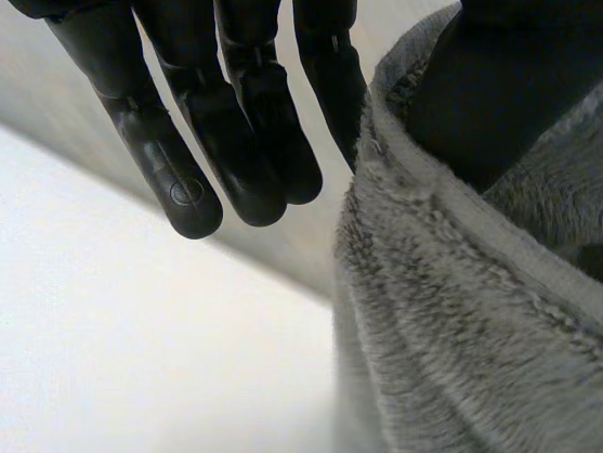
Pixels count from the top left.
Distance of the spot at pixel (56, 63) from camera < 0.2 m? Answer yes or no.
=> no
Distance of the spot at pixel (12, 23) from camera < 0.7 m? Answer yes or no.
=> yes
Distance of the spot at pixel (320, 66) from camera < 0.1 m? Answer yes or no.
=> no
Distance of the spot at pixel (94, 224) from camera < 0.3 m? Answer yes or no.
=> no
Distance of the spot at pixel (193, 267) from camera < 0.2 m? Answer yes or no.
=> no
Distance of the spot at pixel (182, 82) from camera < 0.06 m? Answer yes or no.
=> no
